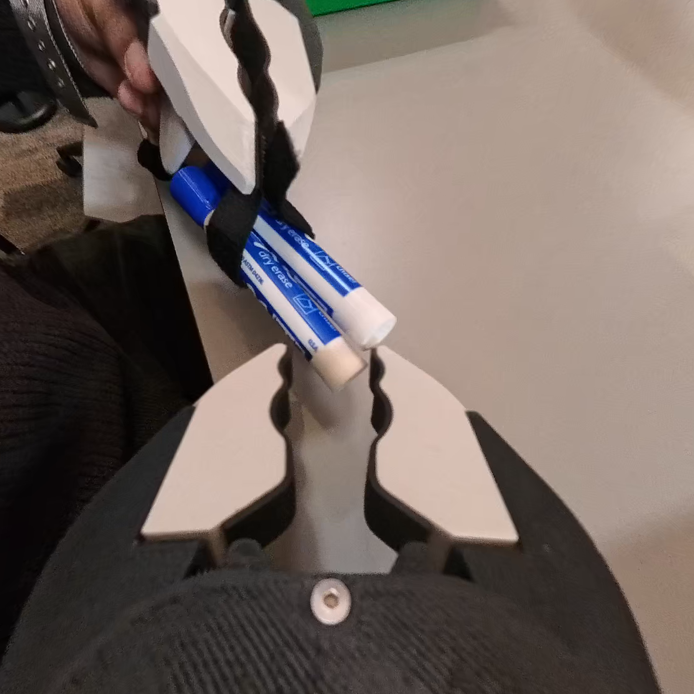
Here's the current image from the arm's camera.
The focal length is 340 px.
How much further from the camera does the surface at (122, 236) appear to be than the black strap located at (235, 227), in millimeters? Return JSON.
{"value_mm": 172}
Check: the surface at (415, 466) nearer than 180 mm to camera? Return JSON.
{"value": true}
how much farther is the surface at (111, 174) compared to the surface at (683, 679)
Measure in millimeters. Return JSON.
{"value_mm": 565}
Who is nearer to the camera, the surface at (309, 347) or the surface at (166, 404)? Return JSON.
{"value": "surface at (309, 347)"}
